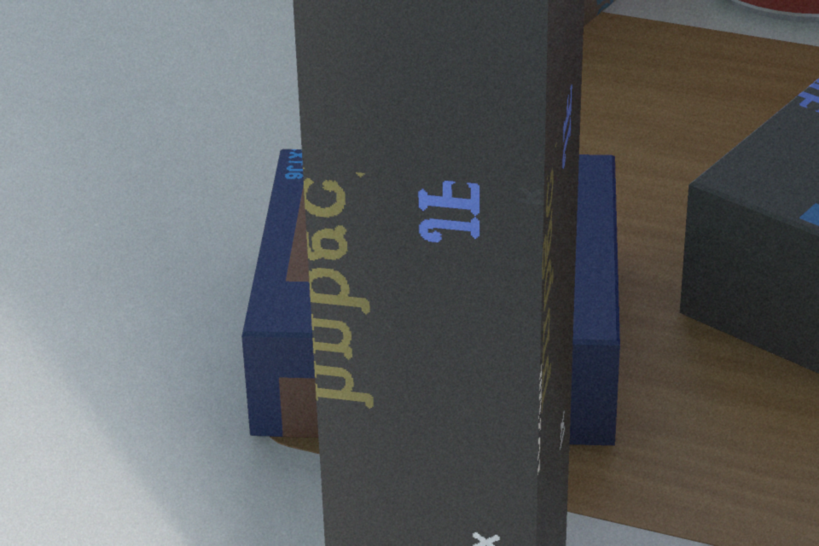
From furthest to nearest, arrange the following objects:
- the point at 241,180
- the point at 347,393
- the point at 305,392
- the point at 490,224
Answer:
the point at 241,180
the point at 305,392
the point at 347,393
the point at 490,224

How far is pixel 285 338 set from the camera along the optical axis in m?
0.441

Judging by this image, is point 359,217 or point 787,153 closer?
point 359,217

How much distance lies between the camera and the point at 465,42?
11.65 inches

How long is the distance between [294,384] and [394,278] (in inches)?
5.11

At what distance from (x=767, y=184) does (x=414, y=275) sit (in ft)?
0.546

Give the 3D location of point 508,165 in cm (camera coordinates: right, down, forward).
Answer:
(1.4, -1.6, 30.7)

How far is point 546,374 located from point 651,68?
0.844 feet

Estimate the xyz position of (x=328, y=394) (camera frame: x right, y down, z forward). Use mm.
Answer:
(-13, 20, 339)

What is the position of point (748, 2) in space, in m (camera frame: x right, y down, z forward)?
(0.096, -0.077, 0.600)

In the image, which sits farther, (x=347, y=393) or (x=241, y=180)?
(x=241, y=180)

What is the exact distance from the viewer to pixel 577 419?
449mm

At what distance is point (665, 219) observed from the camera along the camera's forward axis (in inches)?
20.57

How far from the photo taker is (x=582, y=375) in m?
0.442

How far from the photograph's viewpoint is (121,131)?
561mm

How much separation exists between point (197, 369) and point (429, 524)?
0.138 metres

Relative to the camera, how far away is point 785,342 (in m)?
0.473

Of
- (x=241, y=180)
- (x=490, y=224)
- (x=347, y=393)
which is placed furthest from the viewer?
(x=241, y=180)

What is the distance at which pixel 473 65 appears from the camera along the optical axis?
0.298 m

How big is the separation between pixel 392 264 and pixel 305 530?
128mm

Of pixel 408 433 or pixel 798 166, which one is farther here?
pixel 798 166

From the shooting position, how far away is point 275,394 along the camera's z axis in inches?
17.75

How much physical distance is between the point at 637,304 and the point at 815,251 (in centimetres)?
5.4
